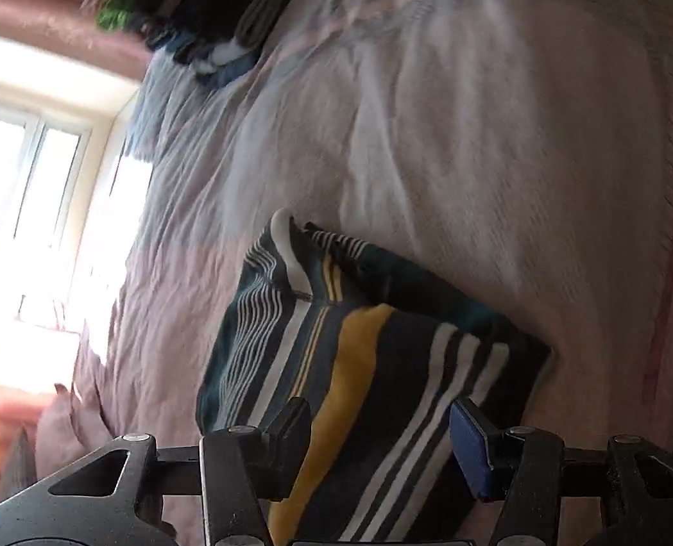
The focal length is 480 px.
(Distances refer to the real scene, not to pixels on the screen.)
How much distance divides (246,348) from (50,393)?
1.69m

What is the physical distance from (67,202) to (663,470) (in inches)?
108.32

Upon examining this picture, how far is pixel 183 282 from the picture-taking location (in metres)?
0.73

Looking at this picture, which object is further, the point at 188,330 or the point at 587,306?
the point at 188,330

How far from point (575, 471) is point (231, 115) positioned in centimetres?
71.9

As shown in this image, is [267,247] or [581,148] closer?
[581,148]

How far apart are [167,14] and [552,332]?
2.206 ft

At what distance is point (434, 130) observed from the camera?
331 millimetres

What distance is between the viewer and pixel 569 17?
0.910ft

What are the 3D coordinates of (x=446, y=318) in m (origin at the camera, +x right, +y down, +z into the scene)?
(0.069, 0.028, 0.297)

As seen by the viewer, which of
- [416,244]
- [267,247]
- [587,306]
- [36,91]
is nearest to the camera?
[587,306]

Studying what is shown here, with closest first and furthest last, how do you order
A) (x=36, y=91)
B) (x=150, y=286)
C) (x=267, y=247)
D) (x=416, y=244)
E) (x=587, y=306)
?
(x=587, y=306)
(x=416, y=244)
(x=267, y=247)
(x=150, y=286)
(x=36, y=91)

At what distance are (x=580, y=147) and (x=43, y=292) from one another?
2.49 meters

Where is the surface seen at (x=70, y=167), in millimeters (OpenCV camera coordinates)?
(-1492, -596, 2349)

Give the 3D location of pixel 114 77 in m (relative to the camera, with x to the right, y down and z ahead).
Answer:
(-1.009, -0.880, 1.873)

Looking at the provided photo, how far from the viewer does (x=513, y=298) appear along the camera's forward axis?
278mm

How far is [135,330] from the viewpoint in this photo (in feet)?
3.01

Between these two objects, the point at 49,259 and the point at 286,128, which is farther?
the point at 49,259

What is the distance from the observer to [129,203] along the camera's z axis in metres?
1.15

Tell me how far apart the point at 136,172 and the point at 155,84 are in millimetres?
252

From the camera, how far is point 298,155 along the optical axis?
48.5 cm

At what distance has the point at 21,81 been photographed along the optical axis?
1.98 metres

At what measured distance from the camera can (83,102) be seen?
2.27 metres
